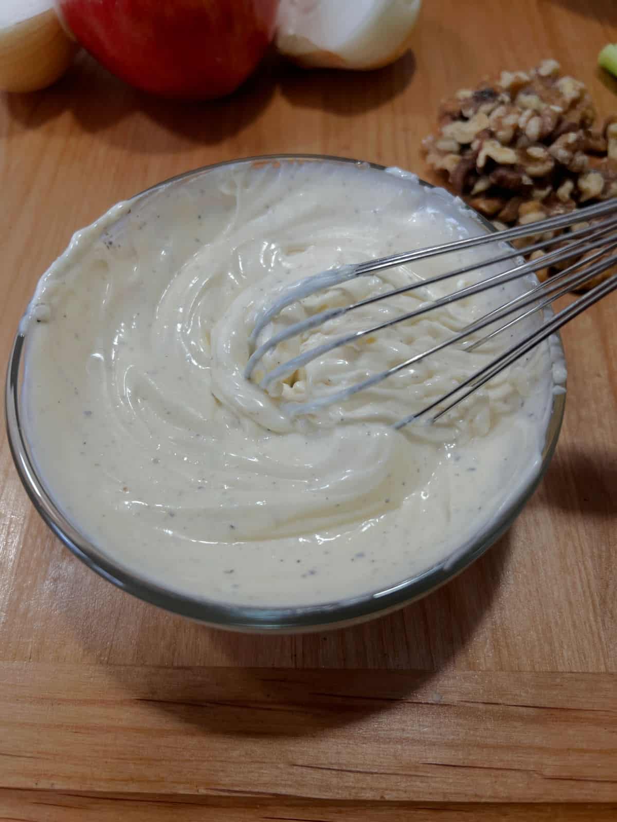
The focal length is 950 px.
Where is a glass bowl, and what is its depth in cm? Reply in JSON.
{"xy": [227, 611], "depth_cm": 25.5}
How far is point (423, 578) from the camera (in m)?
0.26
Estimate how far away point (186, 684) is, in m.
0.29
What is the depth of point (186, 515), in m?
0.28
